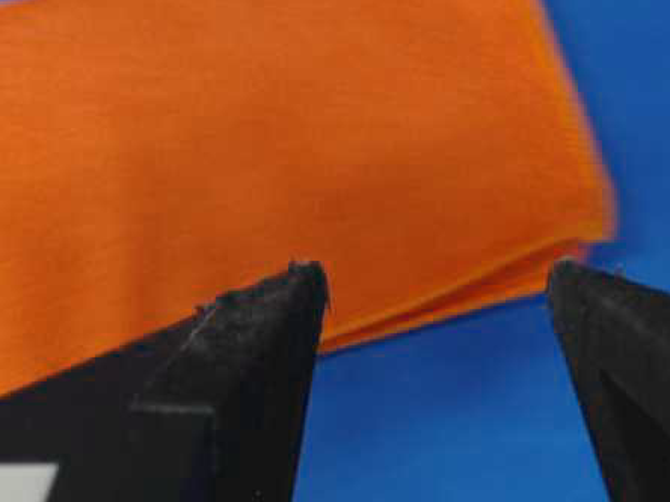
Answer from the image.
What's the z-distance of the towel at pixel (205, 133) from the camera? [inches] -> approx. 12.5in
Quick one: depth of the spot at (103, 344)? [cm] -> approx. 29.0cm
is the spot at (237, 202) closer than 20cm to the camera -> no
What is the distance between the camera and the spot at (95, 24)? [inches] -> approx. 13.0in
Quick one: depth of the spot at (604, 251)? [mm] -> approx. 298mm
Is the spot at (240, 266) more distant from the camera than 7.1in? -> yes
